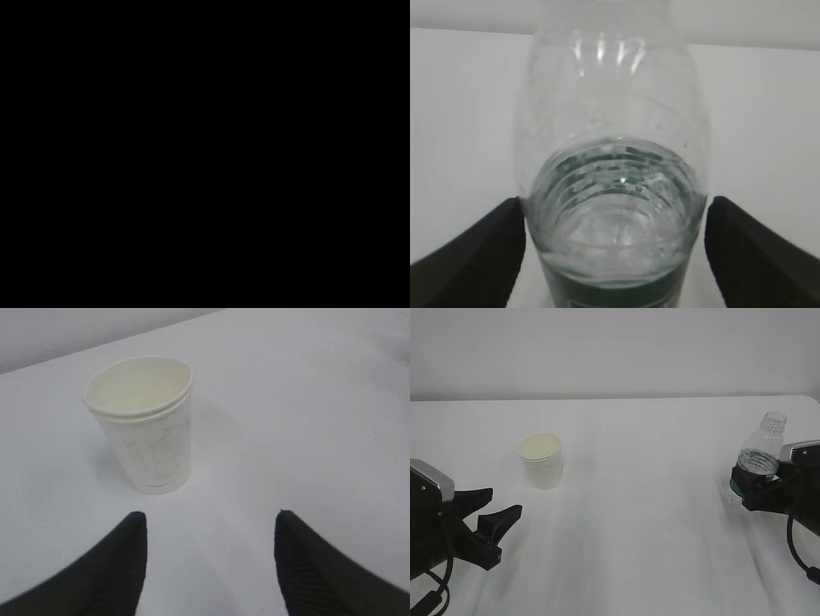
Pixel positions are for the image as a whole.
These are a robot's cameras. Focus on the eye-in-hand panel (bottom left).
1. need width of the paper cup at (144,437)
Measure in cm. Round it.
6 centimeters wide.
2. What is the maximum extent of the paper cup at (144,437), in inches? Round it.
Estimated 4 inches.
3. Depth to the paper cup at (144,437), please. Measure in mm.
206 millimeters.
